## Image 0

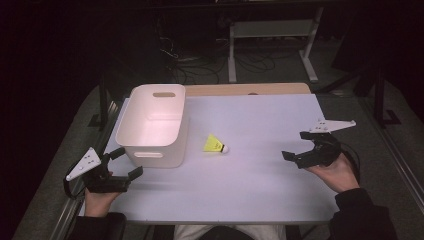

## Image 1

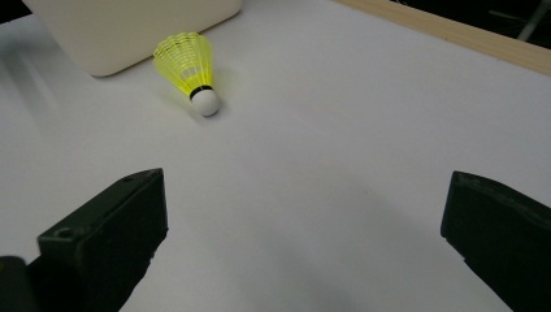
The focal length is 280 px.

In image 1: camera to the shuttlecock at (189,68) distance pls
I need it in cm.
28.2 centimetres

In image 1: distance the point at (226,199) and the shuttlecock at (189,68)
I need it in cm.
14.2 centimetres

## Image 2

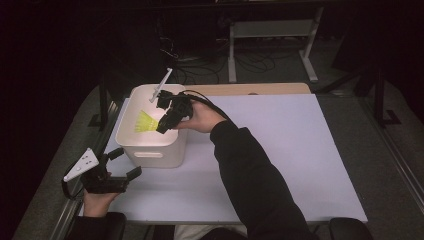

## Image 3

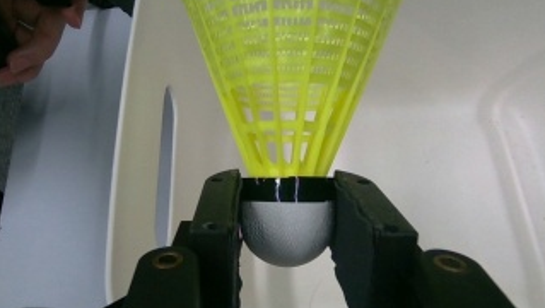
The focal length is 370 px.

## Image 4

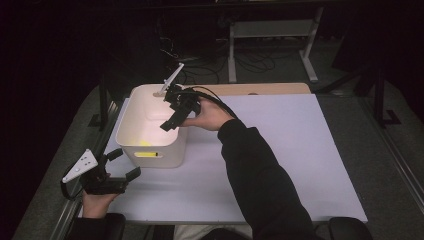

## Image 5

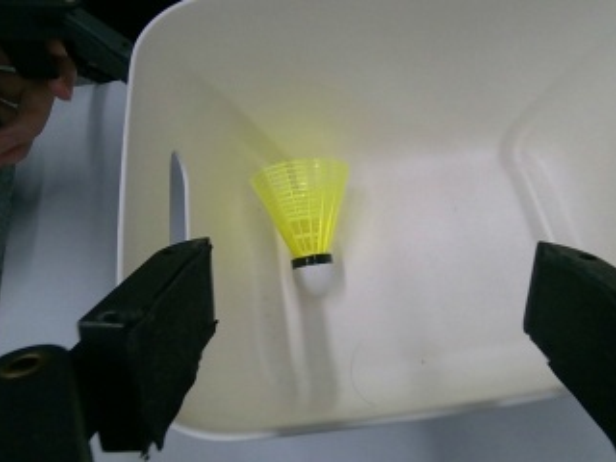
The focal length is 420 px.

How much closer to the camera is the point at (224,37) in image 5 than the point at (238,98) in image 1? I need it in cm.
10.3 centimetres

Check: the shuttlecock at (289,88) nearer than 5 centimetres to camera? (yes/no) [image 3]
No

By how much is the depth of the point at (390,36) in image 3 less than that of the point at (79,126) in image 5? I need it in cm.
10.9 centimetres

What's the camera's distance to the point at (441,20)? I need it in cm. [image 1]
41.5 centimetres

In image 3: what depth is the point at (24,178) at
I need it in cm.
27.9 centimetres

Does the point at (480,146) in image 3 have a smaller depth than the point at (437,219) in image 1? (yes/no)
No

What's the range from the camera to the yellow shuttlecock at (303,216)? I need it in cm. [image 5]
25.5 centimetres

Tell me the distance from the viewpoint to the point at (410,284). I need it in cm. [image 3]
7.1 centimetres

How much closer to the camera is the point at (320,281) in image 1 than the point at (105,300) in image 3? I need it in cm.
6.0 centimetres

